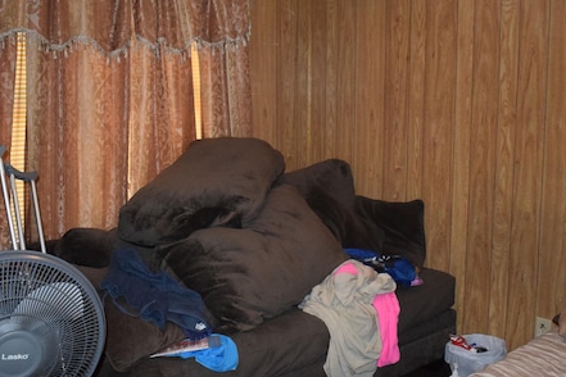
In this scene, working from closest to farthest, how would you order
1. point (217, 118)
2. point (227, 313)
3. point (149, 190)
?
point (227, 313)
point (149, 190)
point (217, 118)

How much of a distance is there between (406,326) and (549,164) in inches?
41.8

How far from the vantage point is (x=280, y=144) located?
13.6 ft

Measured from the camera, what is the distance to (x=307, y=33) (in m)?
4.15

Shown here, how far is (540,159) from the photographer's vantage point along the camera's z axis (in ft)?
10.0

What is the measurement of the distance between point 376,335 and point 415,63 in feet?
5.21

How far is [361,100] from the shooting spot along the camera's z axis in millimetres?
3878

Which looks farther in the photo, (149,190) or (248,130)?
(248,130)

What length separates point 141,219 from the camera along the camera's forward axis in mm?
2999

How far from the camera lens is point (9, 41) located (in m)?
2.88

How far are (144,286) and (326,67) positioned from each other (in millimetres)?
2128

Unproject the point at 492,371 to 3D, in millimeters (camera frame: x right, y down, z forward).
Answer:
(819, 714, 2457)

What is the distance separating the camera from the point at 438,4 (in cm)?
339

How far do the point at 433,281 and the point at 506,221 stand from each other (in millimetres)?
500

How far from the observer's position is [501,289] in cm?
330

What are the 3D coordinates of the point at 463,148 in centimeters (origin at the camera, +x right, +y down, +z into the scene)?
(99, -22, 336)

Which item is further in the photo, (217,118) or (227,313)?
(217,118)

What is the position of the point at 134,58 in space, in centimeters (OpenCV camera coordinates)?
(-80, -70, 329)

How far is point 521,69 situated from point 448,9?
1.82 ft

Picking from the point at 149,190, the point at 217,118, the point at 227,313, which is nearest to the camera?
the point at 227,313

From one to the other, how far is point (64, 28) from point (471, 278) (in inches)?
99.1

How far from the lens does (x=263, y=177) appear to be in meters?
3.23

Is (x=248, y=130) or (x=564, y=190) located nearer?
(x=564, y=190)
